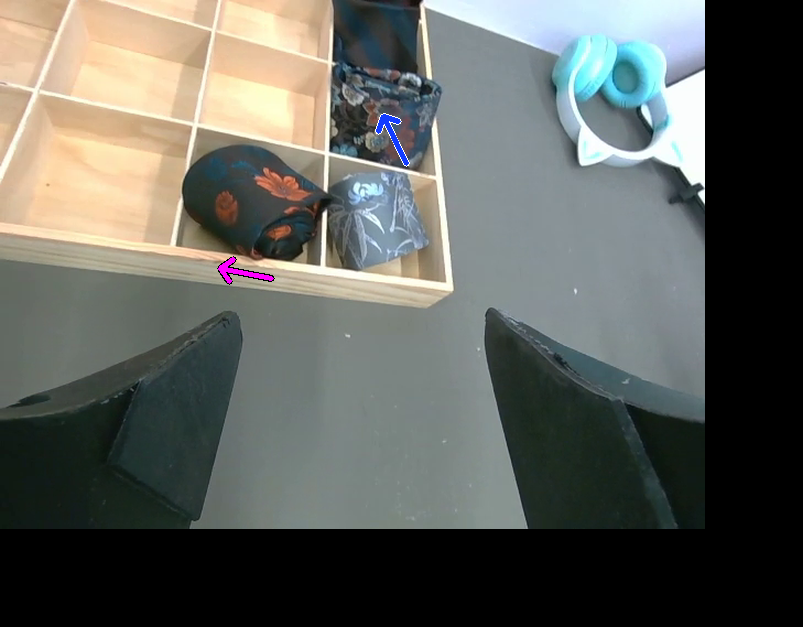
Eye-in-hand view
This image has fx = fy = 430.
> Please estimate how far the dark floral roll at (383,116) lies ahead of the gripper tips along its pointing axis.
Roughly 25.8 cm.
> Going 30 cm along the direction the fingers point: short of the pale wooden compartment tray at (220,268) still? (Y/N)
N.
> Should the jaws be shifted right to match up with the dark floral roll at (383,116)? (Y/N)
Y.
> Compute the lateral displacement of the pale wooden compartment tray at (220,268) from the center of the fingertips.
Left by 10.3 cm.
